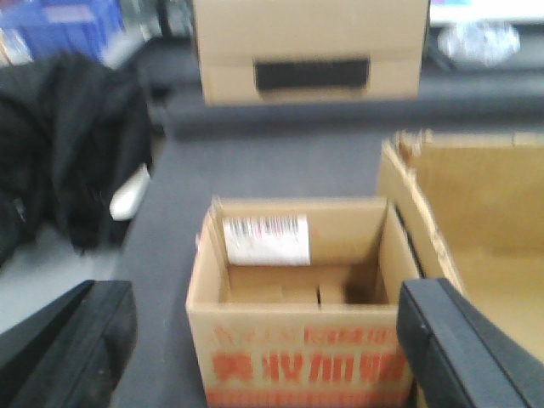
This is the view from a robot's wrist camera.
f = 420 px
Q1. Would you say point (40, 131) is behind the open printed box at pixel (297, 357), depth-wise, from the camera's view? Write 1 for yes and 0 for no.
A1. 1

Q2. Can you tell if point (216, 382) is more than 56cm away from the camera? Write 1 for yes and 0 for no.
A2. 0

